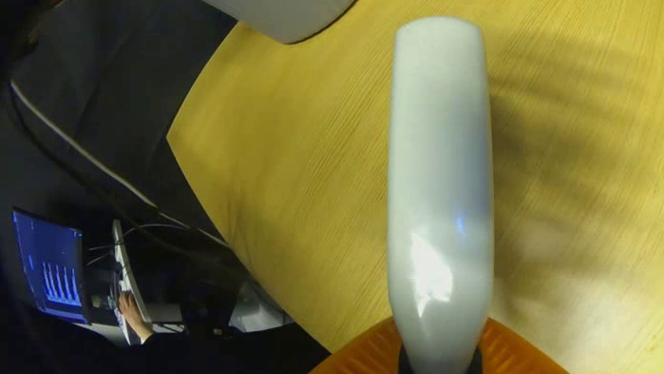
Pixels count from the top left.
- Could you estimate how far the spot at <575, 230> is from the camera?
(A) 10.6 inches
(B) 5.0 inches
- (B)
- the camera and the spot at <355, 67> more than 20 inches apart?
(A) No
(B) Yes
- (A)
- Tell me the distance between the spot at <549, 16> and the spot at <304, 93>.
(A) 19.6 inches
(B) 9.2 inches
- (B)
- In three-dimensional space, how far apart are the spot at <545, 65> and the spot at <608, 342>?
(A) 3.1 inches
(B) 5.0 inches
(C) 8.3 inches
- (C)
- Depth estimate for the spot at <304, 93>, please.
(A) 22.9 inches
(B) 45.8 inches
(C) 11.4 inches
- (C)
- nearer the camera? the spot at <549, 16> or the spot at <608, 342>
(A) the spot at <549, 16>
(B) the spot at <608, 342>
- (B)
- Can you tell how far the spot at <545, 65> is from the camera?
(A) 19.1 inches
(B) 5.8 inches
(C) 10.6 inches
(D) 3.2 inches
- (B)
